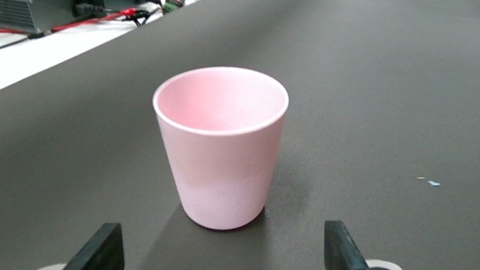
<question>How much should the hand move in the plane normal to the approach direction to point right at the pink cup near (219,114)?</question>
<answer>left: 0.8 centimetres, then up: 5.5 centimetres</answer>
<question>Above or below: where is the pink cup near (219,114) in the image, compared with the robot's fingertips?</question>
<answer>above</answer>
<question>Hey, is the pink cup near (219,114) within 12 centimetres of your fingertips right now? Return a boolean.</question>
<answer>true</answer>
